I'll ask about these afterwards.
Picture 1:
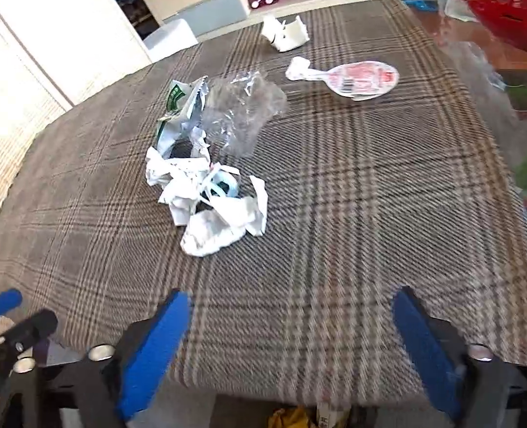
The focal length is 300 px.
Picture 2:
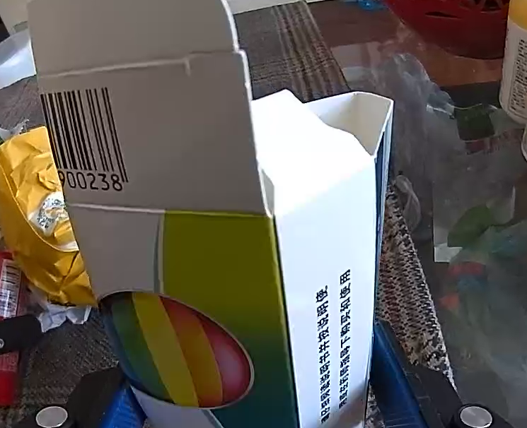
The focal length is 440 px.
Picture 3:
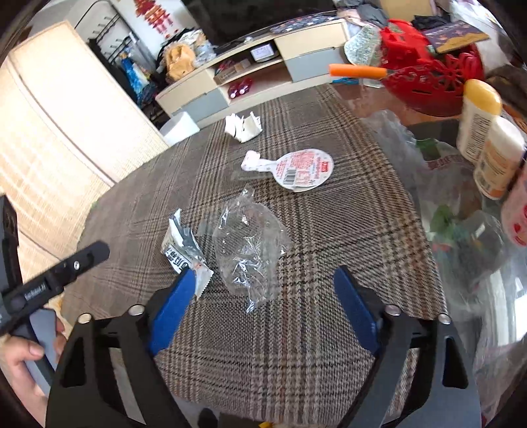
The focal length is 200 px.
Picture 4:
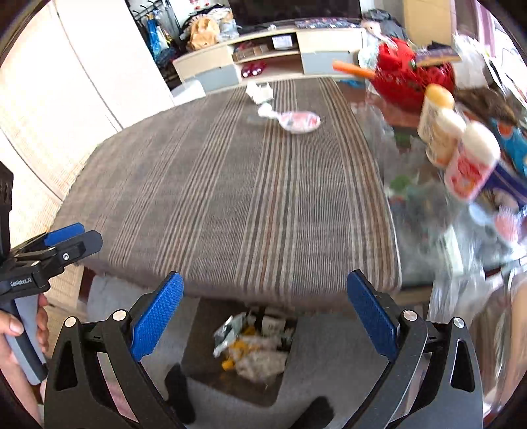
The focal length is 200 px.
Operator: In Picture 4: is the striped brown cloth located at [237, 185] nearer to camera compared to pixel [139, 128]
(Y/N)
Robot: Y.
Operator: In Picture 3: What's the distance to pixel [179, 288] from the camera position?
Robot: Approximately 3.6 inches.
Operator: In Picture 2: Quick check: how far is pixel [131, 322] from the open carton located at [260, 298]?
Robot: Approximately 1.2 inches.
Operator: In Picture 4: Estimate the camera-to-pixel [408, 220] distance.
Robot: Approximately 10.7 inches.
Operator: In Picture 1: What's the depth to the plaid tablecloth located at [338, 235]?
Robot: Approximately 8.0 inches.
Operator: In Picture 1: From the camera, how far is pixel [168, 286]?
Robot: Approximately 9.2 inches.
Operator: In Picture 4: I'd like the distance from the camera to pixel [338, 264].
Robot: Approximately 7.5 inches.
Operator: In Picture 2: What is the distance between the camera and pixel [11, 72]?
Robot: Approximately 47.2 inches.
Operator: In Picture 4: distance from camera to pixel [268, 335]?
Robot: Approximately 16.8 inches.
